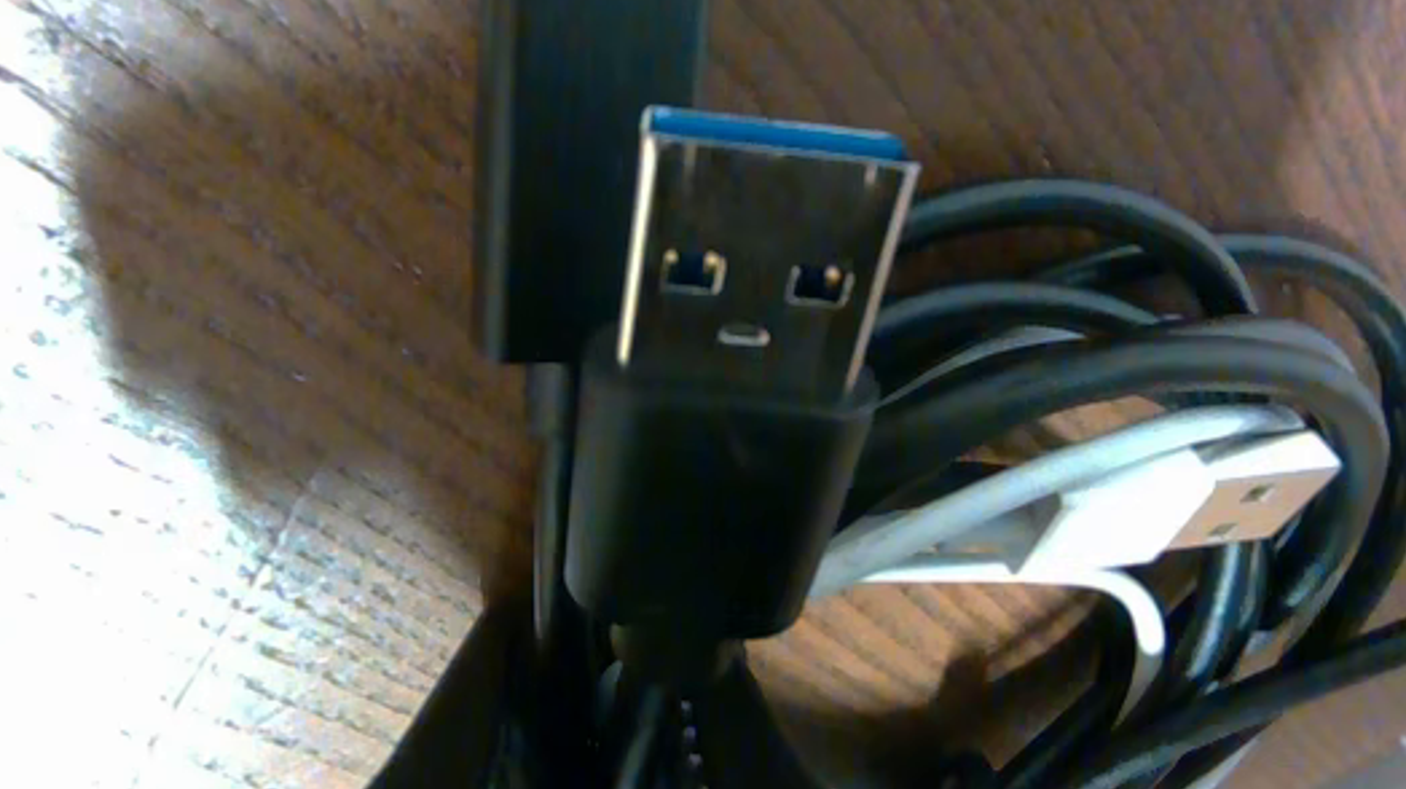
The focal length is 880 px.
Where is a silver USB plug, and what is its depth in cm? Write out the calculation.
Location: (771, 199)
Endpoints: (751, 388), (782, 124)
Apparent size = √((782 - 751)² + (388 - 124)²) = 266 px
Physical size ≈ 1.7 cm
Depth = focal length × physical size / apparent size = 880 × 1.7 / 266 = 5.6 cm
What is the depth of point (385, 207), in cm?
7.0
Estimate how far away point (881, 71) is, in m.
0.075
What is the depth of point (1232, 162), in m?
0.089
